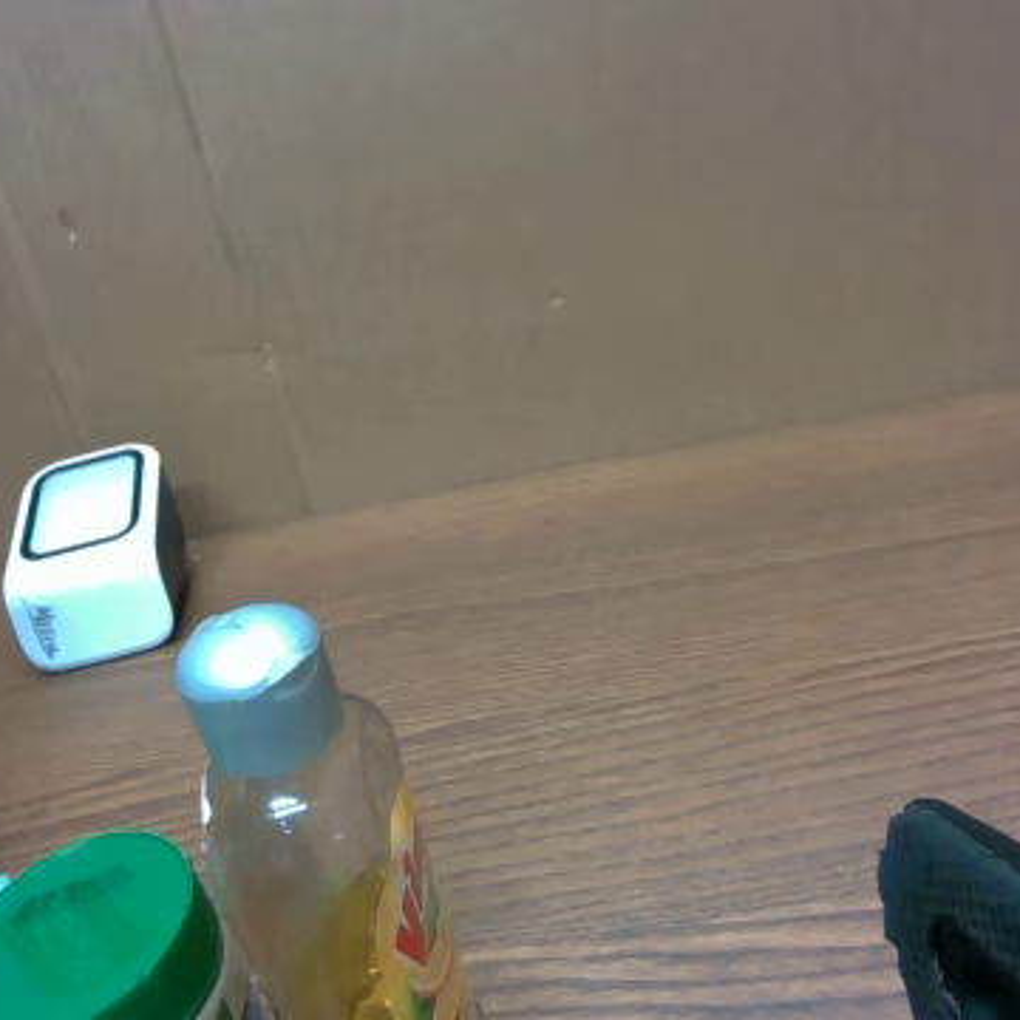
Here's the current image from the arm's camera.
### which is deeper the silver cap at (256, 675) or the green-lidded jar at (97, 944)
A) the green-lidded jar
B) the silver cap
A

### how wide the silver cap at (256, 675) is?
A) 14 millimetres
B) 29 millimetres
B

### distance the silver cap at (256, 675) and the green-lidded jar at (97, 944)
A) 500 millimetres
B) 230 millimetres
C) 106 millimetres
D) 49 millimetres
C

